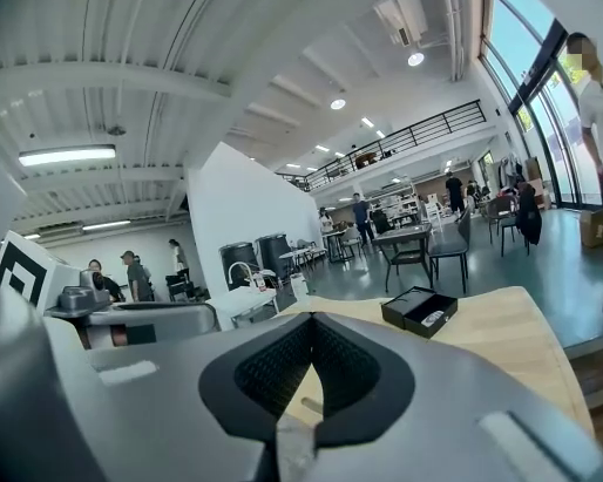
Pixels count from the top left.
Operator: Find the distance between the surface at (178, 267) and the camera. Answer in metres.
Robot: 4.03
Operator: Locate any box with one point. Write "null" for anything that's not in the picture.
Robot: (420, 311)
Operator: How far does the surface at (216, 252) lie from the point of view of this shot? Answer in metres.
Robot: 2.77
